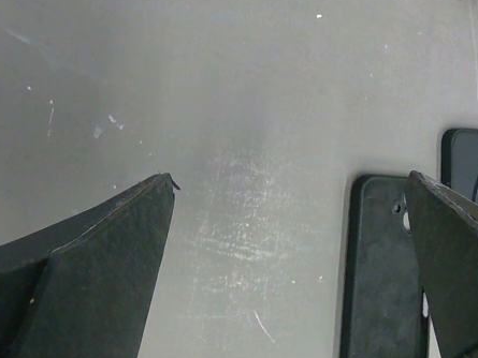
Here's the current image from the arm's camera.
Prompt: How far does the phone at (476, 155) sit to either side of the jaws? A rough figure will do. Use a full sentence.
Response: I need to move sideways to line up with the phone at (476, 155), and the move is 0.16 metres to the right.

